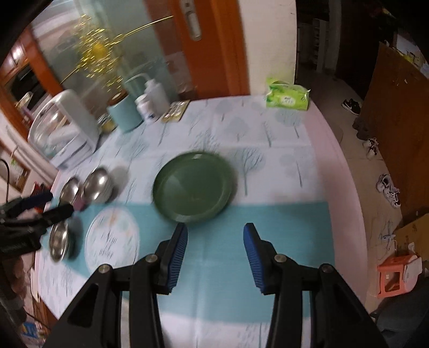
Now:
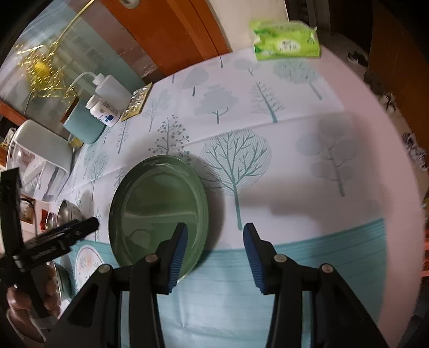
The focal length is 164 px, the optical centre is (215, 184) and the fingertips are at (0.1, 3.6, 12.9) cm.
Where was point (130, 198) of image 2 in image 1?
[174, 174]
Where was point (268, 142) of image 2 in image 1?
[265, 156]
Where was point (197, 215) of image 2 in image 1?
[221, 190]
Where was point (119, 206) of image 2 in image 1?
[164, 178]
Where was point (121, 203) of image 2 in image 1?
[167, 177]
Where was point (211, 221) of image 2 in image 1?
[231, 192]
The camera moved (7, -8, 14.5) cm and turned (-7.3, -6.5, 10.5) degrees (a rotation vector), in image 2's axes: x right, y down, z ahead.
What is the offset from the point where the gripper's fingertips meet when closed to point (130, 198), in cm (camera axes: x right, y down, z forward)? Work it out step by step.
In image 1: (174, 174)
Lens distortion: too large to triangulate
Depth: about 22.9 cm
Right of the camera: about -13.0 cm
Down from the camera: about 2.1 cm
Offset = (right, down, depth) - fingertips = (-13.0, 2.1, 22.9) - (0.1, 3.6, 12.9) = (-13.1, -1.5, 10.0) cm
If I closed now, would that point be between the fingertips? no
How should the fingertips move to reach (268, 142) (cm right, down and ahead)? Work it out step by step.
In image 1: (265, 156)
Lens distortion: small
With the camera's turn undone = (265, 156) rotated by (7.3, 6.5, -10.5) degrees = (280, 121)
Disparity in y = 121 - 142 = -21 px
Pixels from centre = 121 - 184 = -63 px
Depth = (focal length * move down - pixels from centre * move ahead) / disparity = (164 * (-8) - (-63) * 14.5) / (-21) = (-1312 - (-913.5)) / (-21) = -398.5 / (-21) = 19.0 cm
Right of the camera: about 6.6 cm
Down from the camera: about -5.1 cm
Offset = (right, down, depth) - fingertips = (6.6, -5.1, 19.0) - (0.1, 3.6, 12.9) = (6.5, -8.7, 6.1) cm
If I closed now, would that point be between the fingertips? no
